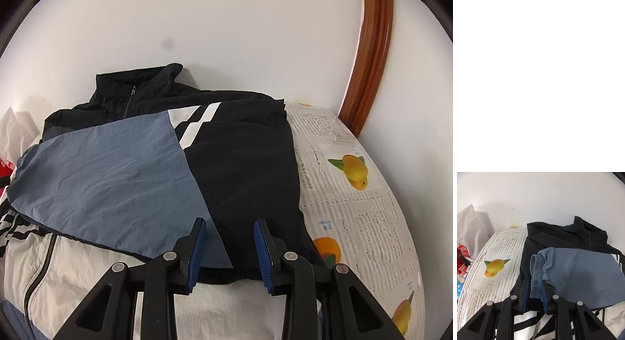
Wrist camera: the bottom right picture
Depth to pixel (477, 263), please. Answer in a sentence. Answer: Looking through the camera, pixel (477, 263) is about 18.3 cm away.
Depth of pixel (507, 264) from the viewer? Answer in a sentence. Answer: From where the picture was taken, pixel (507, 264) is about 18.9 cm away.
Who is nearer to the camera, pixel (500, 263) or pixel (556, 305)? Answer in a sentence. Answer: Of pixel (500, 263) and pixel (556, 305), the camera is closer to pixel (556, 305).
Kindly provide the distance between pixel (477, 263) and pixel (550, 227). Answer in a sentence. Answer: From pixel (477, 263) to pixel (550, 227) it is 27.3 cm.
